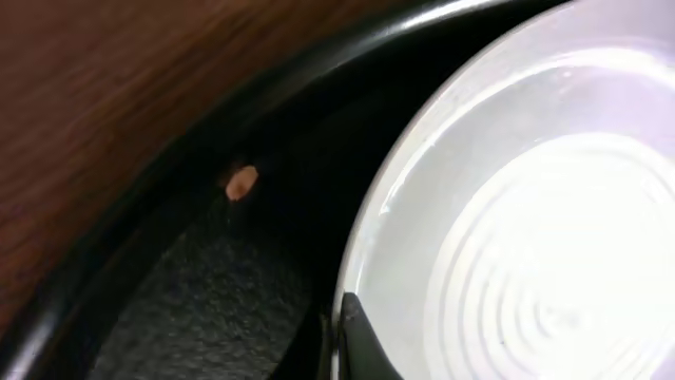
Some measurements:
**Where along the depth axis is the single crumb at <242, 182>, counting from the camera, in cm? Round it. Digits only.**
9

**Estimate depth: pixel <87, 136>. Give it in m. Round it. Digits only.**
0.09

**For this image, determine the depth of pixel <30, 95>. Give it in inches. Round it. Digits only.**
3

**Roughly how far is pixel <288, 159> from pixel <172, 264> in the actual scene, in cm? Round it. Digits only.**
4

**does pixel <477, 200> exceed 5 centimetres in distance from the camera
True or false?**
true

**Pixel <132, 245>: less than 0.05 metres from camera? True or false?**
false

